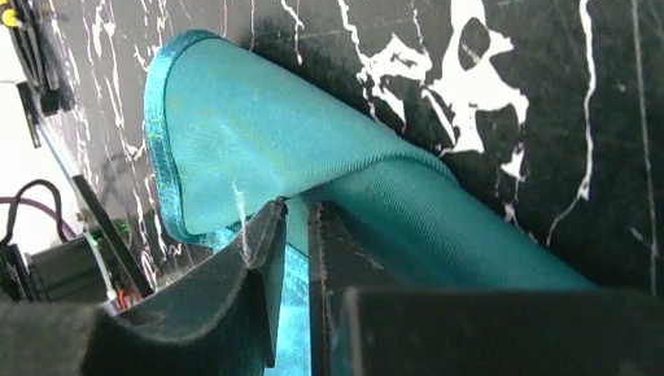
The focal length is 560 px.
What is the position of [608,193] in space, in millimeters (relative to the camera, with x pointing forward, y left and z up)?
(87, -43, -1)

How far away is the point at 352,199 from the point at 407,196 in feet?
0.054

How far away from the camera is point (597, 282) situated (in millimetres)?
95

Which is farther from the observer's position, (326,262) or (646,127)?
(326,262)

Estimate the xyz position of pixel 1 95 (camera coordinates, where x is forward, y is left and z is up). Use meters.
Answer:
(0.639, 0.385, 0.108)

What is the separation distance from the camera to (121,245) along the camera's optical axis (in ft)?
1.518

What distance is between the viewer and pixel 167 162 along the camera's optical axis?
0.165m

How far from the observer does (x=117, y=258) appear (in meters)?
0.471

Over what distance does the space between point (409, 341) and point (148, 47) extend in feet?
0.762

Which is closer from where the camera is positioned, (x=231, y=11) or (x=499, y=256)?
(x=499, y=256)

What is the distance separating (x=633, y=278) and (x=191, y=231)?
134mm

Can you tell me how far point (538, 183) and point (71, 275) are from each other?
0.448 meters

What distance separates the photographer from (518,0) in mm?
87

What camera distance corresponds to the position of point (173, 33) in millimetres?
211

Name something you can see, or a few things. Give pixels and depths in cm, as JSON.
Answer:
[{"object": "napkin", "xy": [263, 129], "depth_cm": 13.8}]

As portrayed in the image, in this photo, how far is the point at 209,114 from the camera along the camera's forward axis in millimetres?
150

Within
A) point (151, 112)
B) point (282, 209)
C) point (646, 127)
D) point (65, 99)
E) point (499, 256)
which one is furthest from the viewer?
point (65, 99)

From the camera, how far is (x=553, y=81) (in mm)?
87
